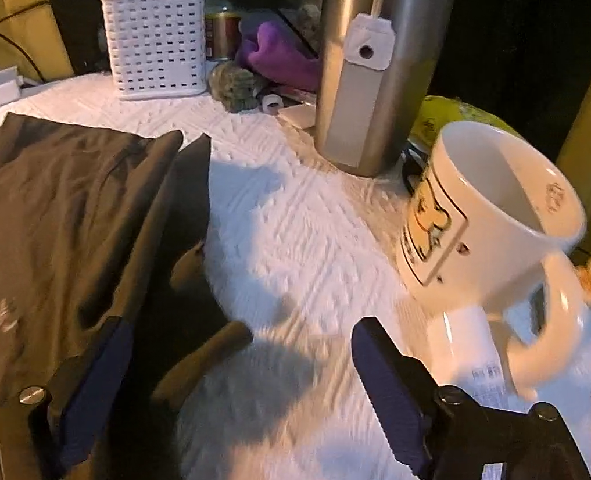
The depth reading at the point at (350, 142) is 23.4 cm.
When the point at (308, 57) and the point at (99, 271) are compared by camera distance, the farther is the point at (308, 57).
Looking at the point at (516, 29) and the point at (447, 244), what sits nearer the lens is the point at (447, 244).
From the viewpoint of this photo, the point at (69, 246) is 17.6 cm away.
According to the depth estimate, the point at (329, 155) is 25.4 cm from the camera.
